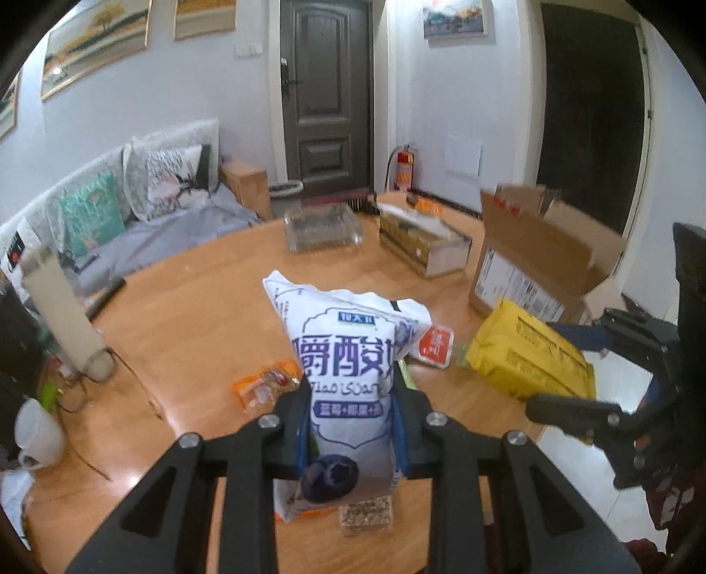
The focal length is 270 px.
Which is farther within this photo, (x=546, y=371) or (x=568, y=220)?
(x=568, y=220)

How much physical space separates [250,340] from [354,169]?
226.5 centimetres

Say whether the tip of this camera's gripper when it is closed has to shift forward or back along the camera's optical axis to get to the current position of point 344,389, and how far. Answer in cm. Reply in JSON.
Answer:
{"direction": "back", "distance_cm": 4.0}

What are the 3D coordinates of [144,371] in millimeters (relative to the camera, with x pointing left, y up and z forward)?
(276, -96, 273)

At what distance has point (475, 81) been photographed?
4.056ft

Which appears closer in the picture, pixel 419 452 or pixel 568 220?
pixel 419 452

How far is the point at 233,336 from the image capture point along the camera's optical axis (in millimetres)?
329

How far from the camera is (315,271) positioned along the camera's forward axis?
449mm

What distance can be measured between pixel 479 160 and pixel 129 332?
2.030 meters

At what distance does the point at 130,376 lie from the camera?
0.861 feet

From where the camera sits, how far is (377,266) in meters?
0.457

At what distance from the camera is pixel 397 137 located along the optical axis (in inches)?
78.82

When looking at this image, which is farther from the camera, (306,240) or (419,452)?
(306,240)

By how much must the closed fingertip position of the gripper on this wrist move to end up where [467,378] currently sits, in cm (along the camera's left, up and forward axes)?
(-12.8, -5.3, 14.0)

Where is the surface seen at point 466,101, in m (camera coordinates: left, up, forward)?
(-0.799, 1.373, 1.391)

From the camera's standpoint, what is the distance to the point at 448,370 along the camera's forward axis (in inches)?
11.04

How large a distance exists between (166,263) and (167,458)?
58.0 centimetres

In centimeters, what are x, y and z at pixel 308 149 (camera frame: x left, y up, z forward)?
(33.8, 117.6, 188.7)

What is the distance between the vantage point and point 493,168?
58.87 inches

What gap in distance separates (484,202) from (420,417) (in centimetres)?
26.1

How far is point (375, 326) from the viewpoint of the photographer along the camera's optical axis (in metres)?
0.113

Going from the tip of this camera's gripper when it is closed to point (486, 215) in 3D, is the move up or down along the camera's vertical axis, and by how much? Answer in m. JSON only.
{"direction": "up", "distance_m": 0.130}

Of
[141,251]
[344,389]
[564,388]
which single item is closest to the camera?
[344,389]

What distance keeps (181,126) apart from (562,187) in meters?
3.899

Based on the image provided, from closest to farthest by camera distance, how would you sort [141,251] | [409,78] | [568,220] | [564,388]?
[564,388]
[568,220]
[141,251]
[409,78]

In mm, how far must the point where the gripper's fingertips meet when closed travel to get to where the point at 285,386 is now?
149

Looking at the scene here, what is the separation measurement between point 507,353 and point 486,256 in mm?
210
